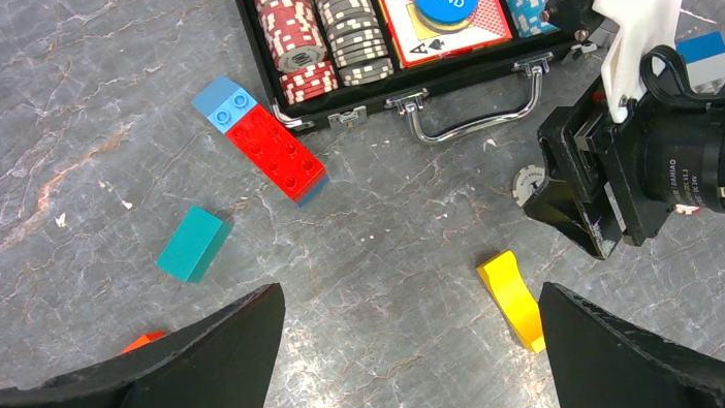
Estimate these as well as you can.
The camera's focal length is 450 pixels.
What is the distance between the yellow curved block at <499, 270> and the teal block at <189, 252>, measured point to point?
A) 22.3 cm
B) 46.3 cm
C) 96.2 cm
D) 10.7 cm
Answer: A
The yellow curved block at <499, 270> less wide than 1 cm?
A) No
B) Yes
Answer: A
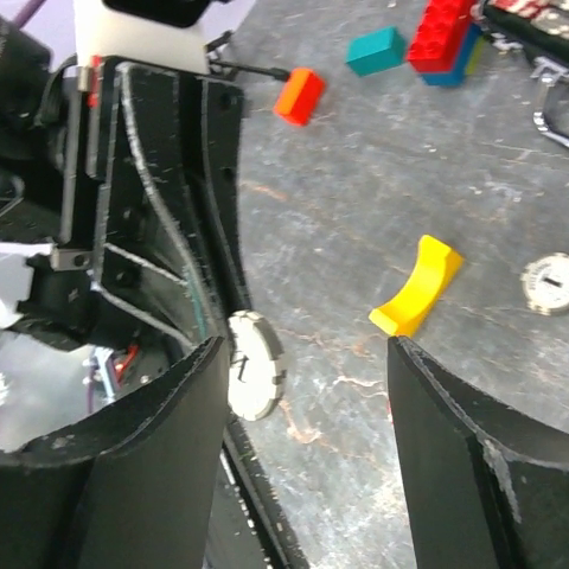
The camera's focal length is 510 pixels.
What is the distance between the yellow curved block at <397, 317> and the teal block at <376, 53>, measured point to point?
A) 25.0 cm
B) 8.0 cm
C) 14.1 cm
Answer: A
